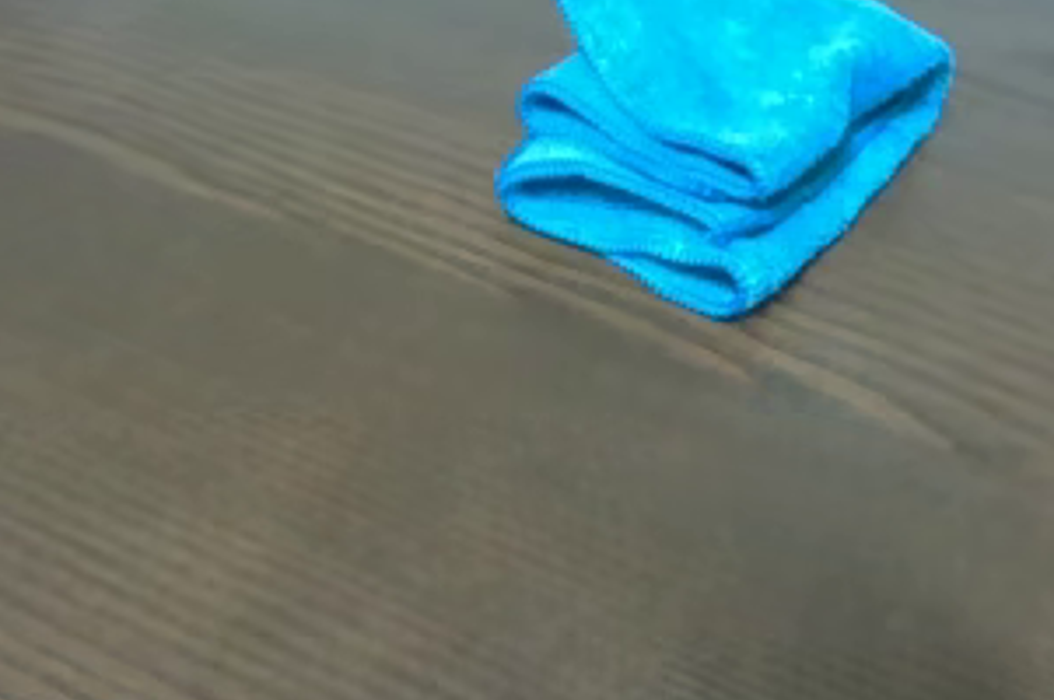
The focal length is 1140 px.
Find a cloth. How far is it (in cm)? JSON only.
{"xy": [737, 110], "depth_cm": 37.2}
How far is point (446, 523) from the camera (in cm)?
28.8
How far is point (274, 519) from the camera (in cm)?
28.4
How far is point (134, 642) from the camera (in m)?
0.26
